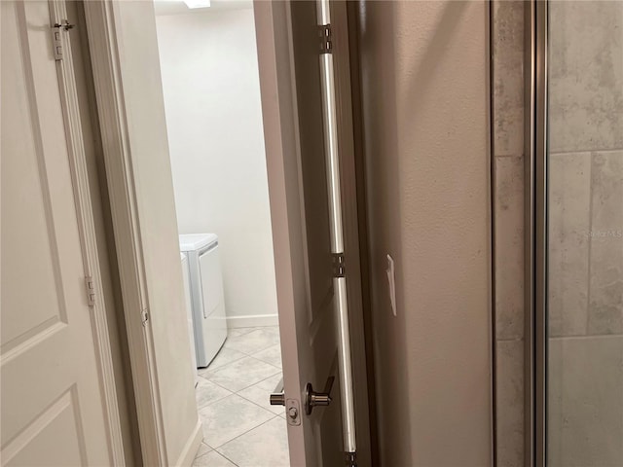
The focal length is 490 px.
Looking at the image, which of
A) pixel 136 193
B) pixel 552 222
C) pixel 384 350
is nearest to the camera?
pixel 552 222

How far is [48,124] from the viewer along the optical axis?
5.09 ft

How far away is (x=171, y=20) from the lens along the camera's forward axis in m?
4.24

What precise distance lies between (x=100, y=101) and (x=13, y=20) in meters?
0.45

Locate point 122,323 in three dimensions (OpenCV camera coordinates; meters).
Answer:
(-0.77, 0.37, 1.99)

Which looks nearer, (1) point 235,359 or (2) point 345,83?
(2) point 345,83

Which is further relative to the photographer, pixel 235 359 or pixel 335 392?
pixel 235 359

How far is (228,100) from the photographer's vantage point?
4.32 m

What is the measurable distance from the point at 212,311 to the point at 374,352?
8.24ft

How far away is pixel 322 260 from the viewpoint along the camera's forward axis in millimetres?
1389

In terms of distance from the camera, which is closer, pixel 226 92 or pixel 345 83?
pixel 345 83

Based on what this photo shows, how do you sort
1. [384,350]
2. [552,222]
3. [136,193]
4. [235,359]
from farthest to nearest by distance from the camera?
[235,359] → [136,193] → [384,350] → [552,222]

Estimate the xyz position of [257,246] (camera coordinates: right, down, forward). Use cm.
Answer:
(-50, 12, 450)

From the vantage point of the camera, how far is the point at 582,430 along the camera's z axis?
857 millimetres

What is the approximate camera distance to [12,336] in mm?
1342

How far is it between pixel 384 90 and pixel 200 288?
2.81 metres

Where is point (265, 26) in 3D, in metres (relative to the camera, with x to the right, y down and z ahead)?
(-0.08, -0.35, 0.83)

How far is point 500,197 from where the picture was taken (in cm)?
91

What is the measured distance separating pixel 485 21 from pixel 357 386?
1.13m

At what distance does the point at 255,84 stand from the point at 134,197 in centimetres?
261

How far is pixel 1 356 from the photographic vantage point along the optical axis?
1.30 m

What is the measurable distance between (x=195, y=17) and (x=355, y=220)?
344 centimetres

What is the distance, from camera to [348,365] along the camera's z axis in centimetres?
158
